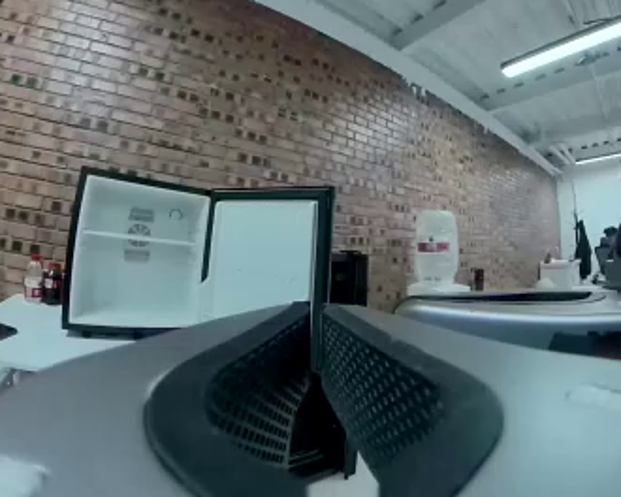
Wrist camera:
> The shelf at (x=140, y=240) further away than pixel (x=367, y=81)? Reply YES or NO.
NO
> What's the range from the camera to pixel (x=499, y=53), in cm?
roughly 198.3 cm
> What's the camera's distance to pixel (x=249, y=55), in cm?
roughly 124.6 cm
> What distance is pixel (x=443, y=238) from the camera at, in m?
roughly 1.615 m
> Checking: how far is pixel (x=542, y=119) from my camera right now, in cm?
roughly 313.7 cm
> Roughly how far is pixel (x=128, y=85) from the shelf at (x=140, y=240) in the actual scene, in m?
roughly 0.693 m
